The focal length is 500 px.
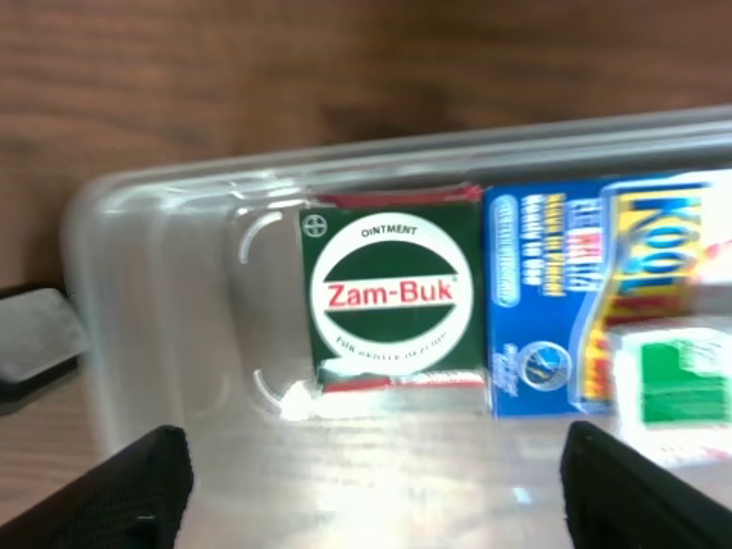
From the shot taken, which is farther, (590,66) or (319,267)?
(590,66)

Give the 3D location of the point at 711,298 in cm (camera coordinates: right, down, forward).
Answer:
(14.2, 1.0, 20.2)

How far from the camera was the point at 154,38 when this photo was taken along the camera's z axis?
9.05 inches

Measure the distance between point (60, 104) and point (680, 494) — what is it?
0.917 feet

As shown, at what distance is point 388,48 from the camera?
224 mm

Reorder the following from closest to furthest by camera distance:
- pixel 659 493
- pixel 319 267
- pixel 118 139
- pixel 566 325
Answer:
1. pixel 659 493
2. pixel 319 267
3. pixel 566 325
4. pixel 118 139

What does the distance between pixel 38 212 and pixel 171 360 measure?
99mm

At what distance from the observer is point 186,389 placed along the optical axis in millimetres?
254

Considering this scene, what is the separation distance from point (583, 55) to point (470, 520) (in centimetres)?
23.2

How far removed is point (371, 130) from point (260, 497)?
0.646 ft

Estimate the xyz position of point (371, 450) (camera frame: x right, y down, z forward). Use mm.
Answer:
(3, 90, 253)

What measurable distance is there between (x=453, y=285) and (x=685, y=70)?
6.03 inches

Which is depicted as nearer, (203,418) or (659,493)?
(659,493)

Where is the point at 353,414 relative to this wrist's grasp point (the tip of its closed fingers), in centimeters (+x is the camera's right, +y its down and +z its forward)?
(-0.5, 3.7, 15.6)

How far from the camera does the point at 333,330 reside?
173mm

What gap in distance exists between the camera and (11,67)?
0.236 metres

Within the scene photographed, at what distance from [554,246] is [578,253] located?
0.41 inches

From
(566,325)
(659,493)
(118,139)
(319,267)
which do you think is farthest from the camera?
(118,139)

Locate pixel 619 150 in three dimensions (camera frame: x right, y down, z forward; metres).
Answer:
(0.115, -0.057, 0.224)

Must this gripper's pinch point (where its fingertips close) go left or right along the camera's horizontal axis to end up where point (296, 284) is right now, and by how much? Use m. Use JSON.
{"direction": "left", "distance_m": 0.033}

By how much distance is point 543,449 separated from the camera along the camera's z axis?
0.812 ft

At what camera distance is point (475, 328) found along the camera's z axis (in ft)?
0.567

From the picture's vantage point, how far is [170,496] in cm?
8.8

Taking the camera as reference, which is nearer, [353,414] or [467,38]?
[467,38]

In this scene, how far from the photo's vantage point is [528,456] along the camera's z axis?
0.816 feet

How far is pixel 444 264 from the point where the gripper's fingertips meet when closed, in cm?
8.9

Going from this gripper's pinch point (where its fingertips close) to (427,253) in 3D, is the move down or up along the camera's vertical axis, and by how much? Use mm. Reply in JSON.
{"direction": "up", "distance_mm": 41}
